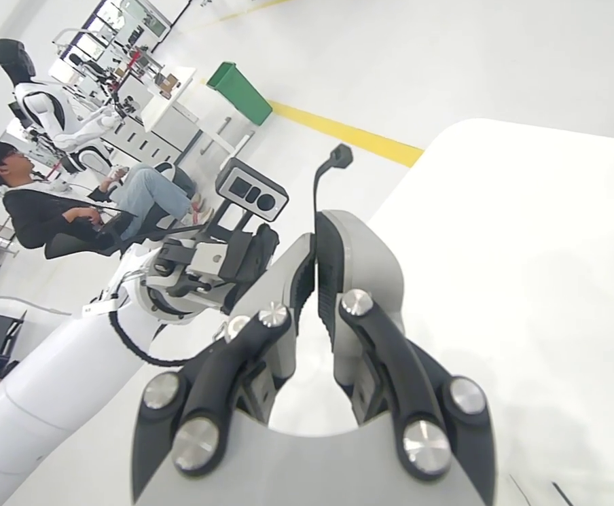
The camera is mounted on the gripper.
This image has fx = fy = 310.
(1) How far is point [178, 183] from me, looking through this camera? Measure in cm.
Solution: It's about 264.7 cm away.
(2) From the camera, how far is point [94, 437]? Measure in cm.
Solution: Maybe 210.2 cm.
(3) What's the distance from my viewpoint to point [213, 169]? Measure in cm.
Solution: Point [213, 169] sits about 273.9 cm away.
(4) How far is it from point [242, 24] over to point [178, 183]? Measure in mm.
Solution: Somewhere around 3249 mm.
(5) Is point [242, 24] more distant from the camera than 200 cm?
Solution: Yes
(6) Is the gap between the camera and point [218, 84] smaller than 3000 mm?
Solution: Yes
